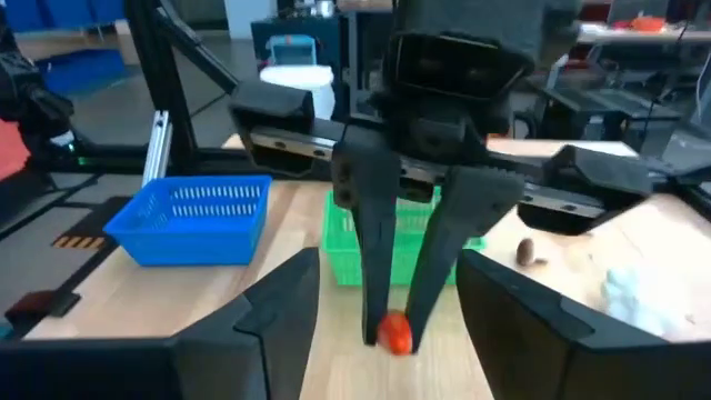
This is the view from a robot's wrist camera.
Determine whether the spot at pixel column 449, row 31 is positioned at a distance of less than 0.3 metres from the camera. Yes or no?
Yes
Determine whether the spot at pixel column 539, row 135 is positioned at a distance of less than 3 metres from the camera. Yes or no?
Yes
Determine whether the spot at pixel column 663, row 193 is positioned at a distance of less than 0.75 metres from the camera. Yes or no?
Yes
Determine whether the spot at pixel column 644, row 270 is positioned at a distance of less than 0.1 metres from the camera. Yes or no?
No
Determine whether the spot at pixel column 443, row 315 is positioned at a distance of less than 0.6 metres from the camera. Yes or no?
Yes
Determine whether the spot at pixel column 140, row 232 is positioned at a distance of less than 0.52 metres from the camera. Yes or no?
Yes
